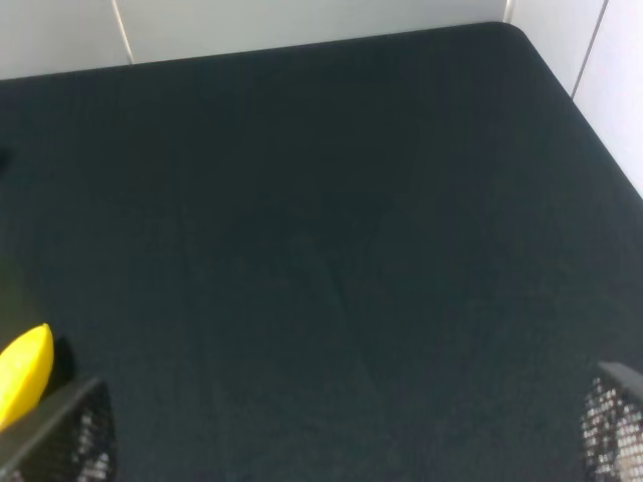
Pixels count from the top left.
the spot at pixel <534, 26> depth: 65 cm
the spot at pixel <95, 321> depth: 43 cm
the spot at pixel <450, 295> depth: 44 cm
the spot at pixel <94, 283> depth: 45 cm
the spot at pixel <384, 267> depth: 46 cm
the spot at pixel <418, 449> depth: 37 cm
